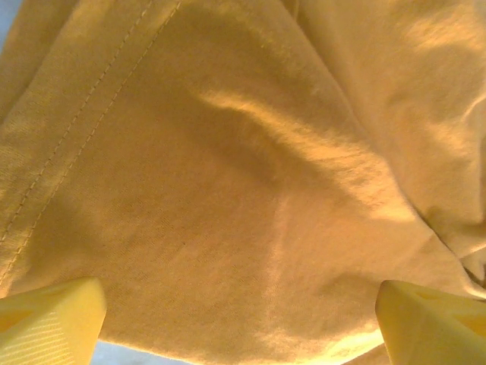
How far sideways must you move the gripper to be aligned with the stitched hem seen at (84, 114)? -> Roughly 2.0 inches to the left for the stitched hem seen at (84, 114).
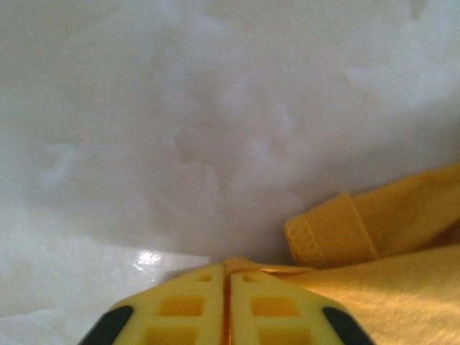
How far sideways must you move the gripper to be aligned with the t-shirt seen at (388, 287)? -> Roughly 1.9 inches to the right for the t-shirt seen at (388, 287).
